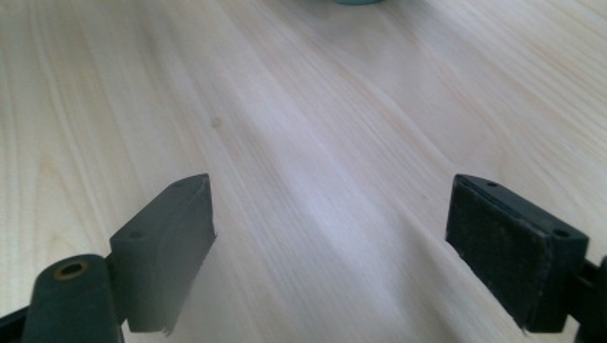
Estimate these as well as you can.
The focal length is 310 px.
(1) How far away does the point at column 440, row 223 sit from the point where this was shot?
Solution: 12.5 cm.
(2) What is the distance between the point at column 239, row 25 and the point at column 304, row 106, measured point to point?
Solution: 7.4 cm.
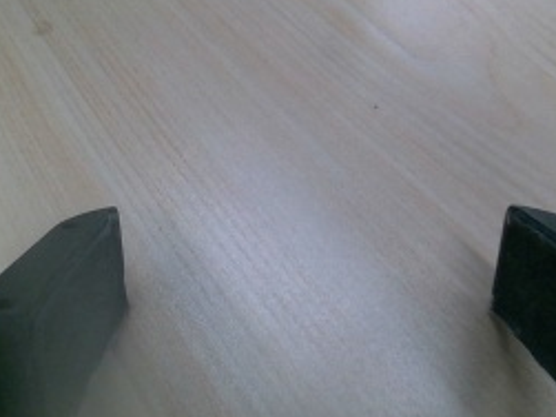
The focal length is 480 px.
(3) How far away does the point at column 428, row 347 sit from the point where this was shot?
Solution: 10.0 cm.
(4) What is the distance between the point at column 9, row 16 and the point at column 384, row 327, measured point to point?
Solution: 14.2 cm.
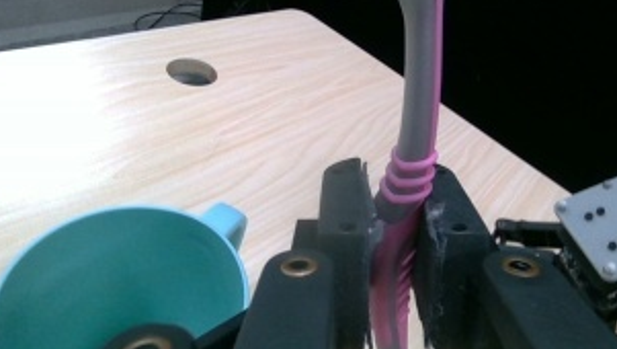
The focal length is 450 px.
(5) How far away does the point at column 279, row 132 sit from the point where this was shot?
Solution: 43.3 cm.
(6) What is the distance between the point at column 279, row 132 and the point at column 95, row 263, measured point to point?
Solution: 24.9 cm.
